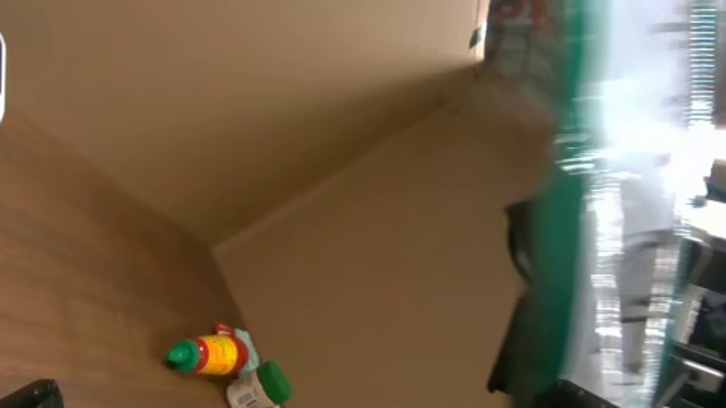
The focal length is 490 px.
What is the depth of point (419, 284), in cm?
102.8
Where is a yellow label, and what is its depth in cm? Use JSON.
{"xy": [222, 346], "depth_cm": 69.4}
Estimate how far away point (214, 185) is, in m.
0.965
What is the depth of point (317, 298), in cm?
106.4
